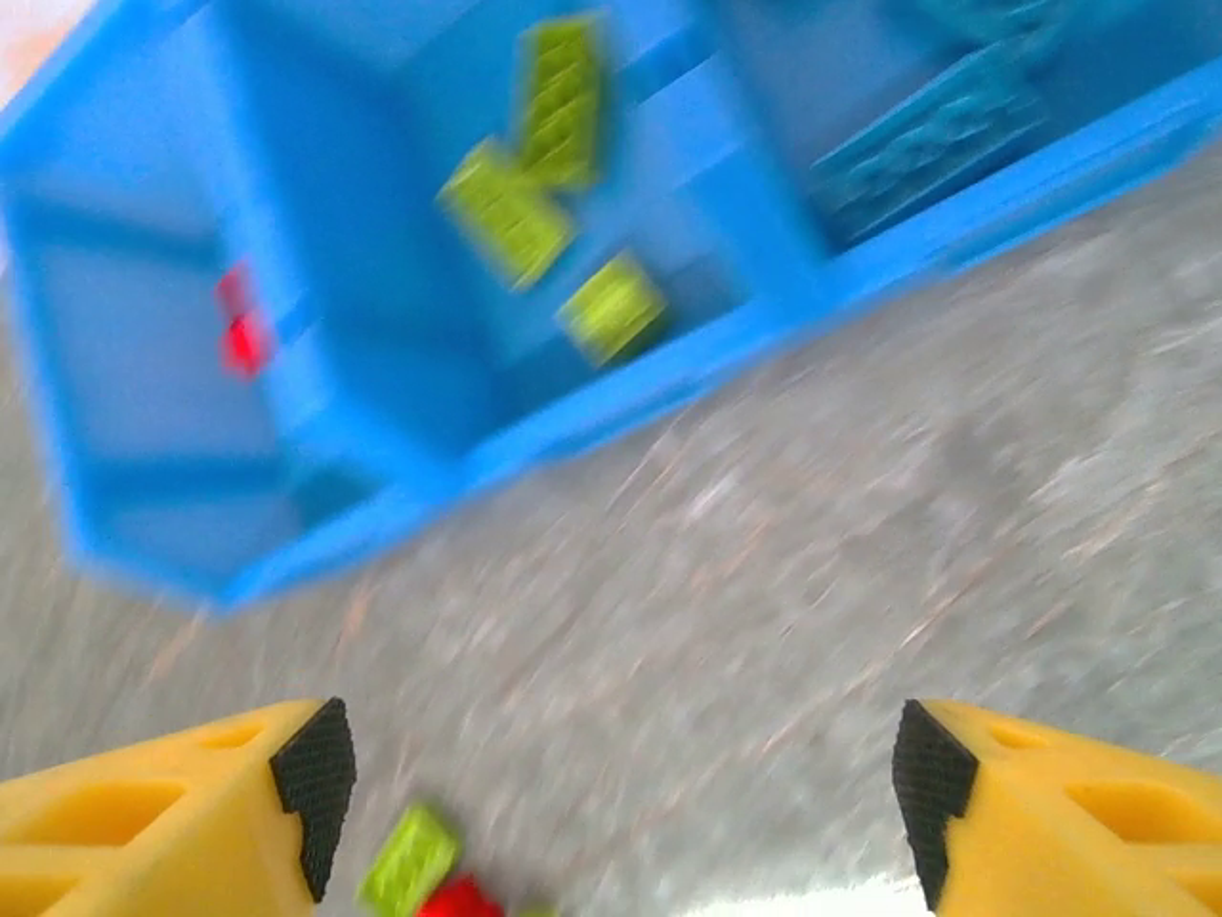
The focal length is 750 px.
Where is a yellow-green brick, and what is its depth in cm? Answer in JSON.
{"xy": [489, 195], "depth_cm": 33.4}
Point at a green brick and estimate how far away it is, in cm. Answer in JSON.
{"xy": [422, 851], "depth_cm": 36.2}
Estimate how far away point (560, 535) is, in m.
0.339
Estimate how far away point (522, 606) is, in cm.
34.8
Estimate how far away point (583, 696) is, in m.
0.334
